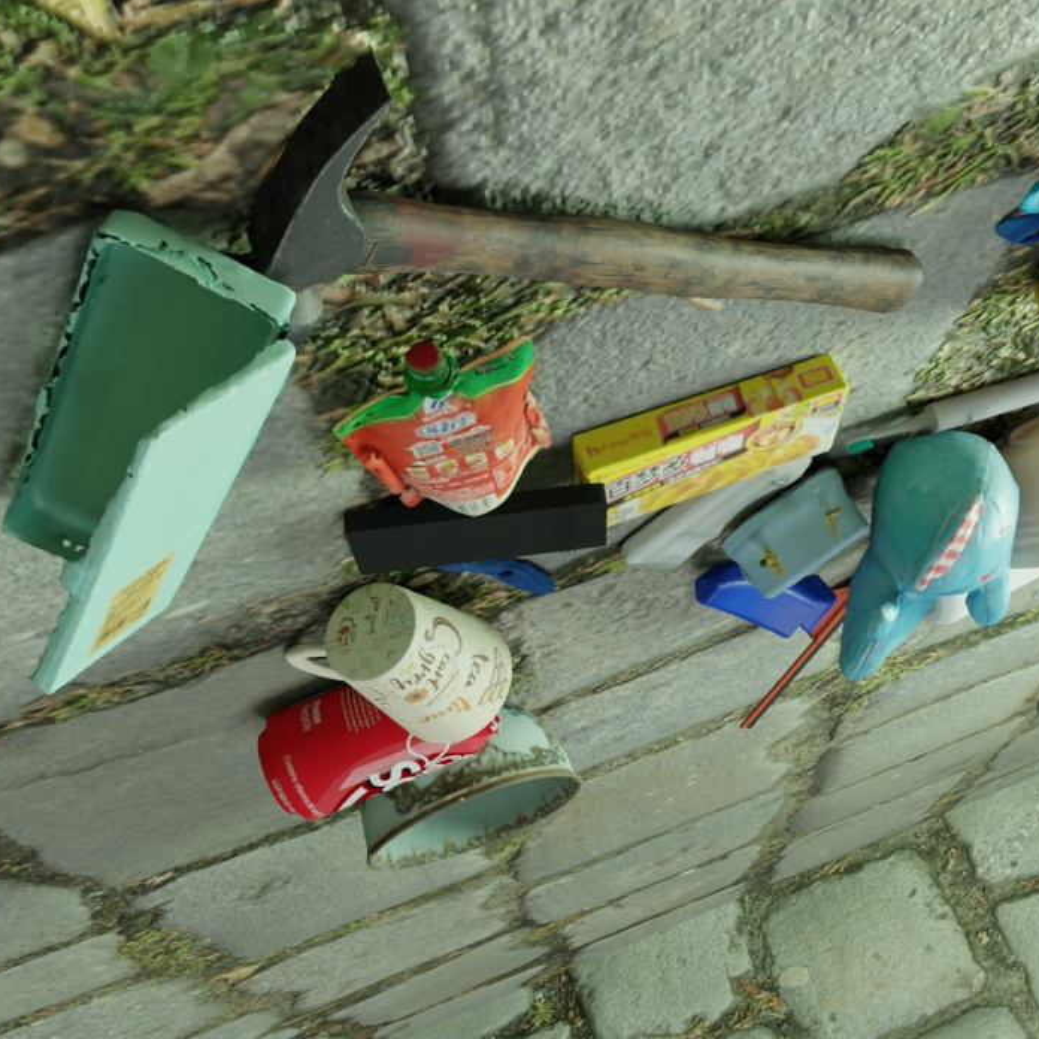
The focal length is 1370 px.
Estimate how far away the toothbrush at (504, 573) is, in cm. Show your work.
Edges: (443, 564), (550, 593)
Real span across the line of sight: about 6.6 cm
Span in pixels = sqrt((550 - 443)^2 + (593 - 564)^2) = 111 px
Distance = focal length * real span / span in pixels = 1370 * 6.6 / 111 = 81.5 cm
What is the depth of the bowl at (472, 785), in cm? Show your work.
Edges: (369, 866), (556, 739)
Real span across the line of sight: about 16.3 cm
Span in pixels = sqrt((556 - 369)^2 + (866 - 739)^2) = 226 px
Distance = focal length * real span / span in pixels = 1370 * 16.3 / 226 = 98.8 cm
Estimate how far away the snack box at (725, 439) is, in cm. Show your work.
Edges: (576, 479), (847, 388)
Real span across the line of sight: about 15.8 cm
Span in pixels = sqrt((847 - 576)^2 + (479 - 388)^2) = 286 px
Distance = focal length * real span / span in pixels = 1370 * 15.8 / 286 = 75.7 cm
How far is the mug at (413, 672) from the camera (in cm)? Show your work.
Edges: (332, 611), (501, 708)
Real span across the line of sight: about 11.5 cm
Span in pixels = sqrt((501 - 332)^2 + (708 - 611)^2) = 195 px
Distance = focal length * real span / span in pixels = 1370 * 11.5 / 195 = 80.8 cm
